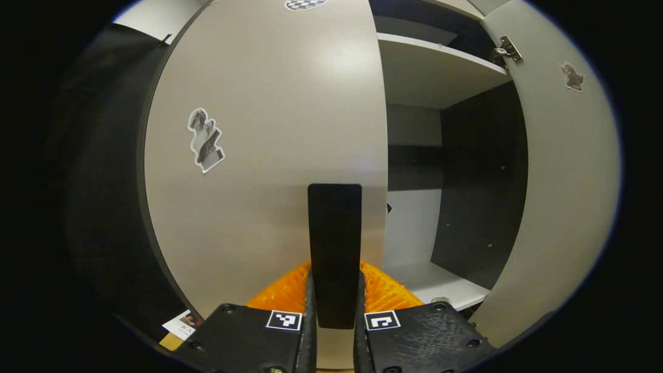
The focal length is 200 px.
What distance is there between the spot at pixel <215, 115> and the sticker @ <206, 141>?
2.8 centimeters.
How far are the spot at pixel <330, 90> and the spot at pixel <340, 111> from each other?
2.3 centimeters.
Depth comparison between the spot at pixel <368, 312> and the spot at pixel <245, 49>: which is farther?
The spot at pixel <245, 49>.
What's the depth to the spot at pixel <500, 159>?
23.3 centimeters.
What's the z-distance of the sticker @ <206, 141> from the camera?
14.4 centimeters.
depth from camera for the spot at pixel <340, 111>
14.8 centimeters.
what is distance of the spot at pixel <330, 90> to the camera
14.6 centimeters.
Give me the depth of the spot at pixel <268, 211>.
15.5 centimeters.
